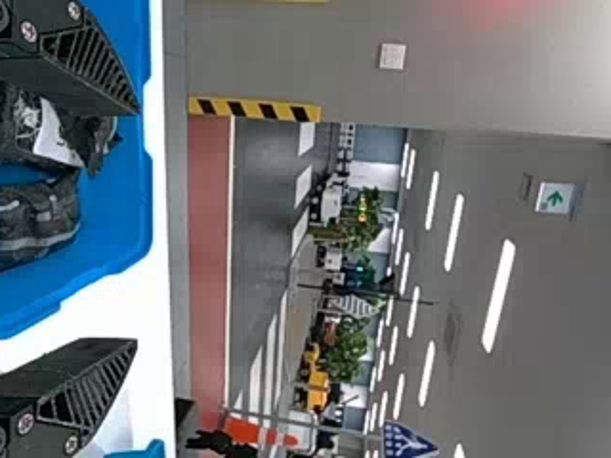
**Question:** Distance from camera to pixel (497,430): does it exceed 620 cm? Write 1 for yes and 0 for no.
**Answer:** 0

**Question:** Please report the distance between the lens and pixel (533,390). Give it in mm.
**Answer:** 3530 mm

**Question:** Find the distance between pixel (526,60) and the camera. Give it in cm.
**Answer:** 212.4 cm

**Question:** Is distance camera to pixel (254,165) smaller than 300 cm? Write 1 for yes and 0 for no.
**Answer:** 0

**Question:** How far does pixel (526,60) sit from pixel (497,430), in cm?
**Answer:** 365.2 cm

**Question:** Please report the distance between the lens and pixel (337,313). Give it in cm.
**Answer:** 1186.4 cm

